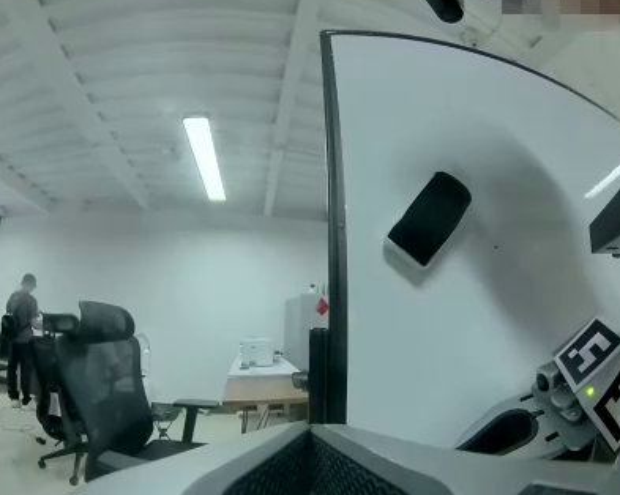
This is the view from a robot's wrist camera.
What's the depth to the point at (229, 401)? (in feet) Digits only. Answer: 3.9
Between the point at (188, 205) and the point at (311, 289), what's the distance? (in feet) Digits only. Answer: 6.9
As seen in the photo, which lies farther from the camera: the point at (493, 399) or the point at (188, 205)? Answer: point at (188, 205)
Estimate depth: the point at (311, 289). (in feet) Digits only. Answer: 10.0
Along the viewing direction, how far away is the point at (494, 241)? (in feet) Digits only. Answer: 0.9
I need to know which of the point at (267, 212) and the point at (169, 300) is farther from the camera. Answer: point at (267, 212)
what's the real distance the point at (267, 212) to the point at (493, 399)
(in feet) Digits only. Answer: 11.2
